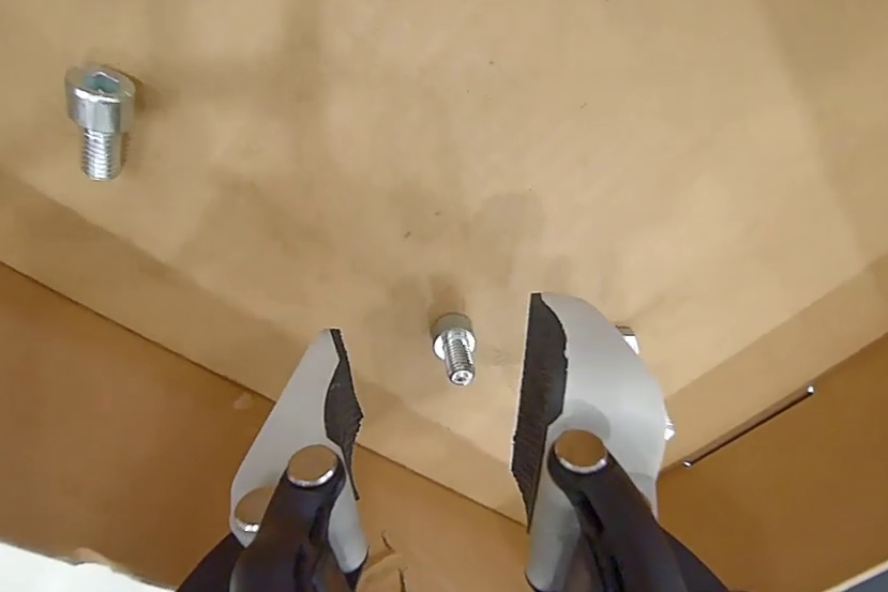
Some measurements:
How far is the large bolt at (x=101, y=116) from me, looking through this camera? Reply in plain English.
9.7 centimetres, roughly.

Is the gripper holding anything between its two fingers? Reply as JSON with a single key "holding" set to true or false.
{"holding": false}

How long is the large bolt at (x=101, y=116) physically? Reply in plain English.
I make the large bolt at (x=101, y=116) about 2.3 centimetres.

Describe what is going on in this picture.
An open two-fingered gripper with grey fingers and dark ridged pads reaches in from the bottom of the view. A silver bolt lies between and beyond its fingers, another sits at the upper left, and something shiny and metallic is partly hidden behind the right finger. Brown cardboard surrounds them.

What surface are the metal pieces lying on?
Brown cardboard, apparently the bottom of a box

